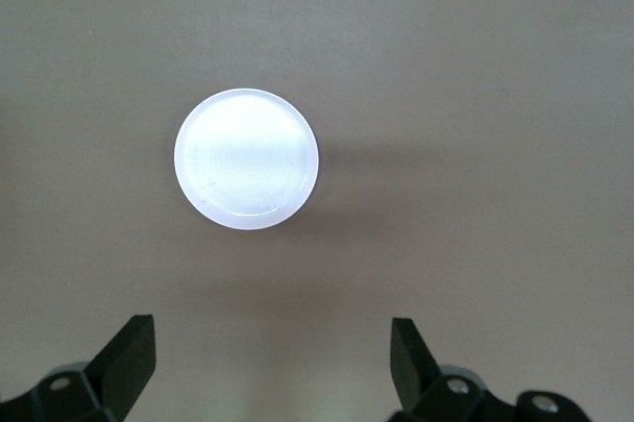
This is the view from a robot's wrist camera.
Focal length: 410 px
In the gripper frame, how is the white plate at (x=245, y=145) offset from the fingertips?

left by 6.0 centimetres, up by 6.4 centimetres, forward by 37.0 centimetres

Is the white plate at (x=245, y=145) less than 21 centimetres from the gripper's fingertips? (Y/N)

N

